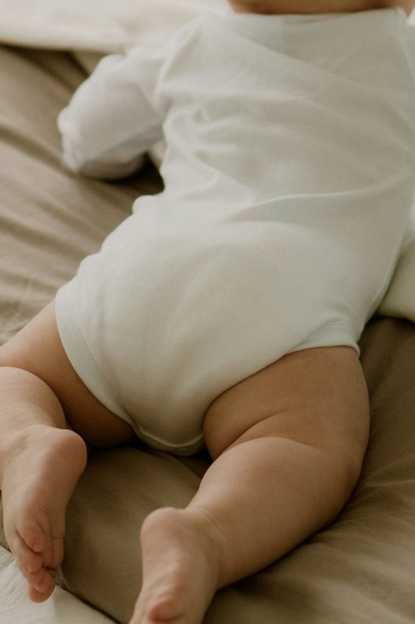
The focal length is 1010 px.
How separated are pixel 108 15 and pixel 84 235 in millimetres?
380

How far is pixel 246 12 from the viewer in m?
1.02

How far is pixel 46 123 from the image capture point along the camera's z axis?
1.29 m

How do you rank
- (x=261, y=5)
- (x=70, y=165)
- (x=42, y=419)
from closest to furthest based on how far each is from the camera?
(x=42, y=419)
(x=261, y=5)
(x=70, y=165)

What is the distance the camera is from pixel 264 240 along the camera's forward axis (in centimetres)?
87

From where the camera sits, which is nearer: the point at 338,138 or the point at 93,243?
the point at 338,138

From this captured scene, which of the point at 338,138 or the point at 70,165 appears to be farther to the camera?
the point at 70,165

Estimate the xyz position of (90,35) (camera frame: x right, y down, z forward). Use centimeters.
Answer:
(-15, -36, 131)

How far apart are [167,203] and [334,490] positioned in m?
0.32

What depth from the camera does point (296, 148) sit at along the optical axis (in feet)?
3.05

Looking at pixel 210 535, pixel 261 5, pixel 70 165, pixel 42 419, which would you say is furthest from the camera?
pixel 70 165

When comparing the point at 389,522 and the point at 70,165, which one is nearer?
the point at 389,522

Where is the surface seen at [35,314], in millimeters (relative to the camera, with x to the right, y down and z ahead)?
(-171, 3, 1015)

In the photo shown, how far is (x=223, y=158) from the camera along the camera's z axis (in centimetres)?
96

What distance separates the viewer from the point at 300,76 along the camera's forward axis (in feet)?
3.14

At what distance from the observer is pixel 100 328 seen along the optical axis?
87 centimetres

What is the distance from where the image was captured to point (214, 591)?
0.70 meters

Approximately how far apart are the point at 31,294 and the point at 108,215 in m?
0.17

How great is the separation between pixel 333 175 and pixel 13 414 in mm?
359

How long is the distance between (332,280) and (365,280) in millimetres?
54

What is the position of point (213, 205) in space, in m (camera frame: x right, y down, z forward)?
(0.01, -0.10, 0.92)

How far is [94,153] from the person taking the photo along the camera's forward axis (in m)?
1.16

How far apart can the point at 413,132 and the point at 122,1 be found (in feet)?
1.82
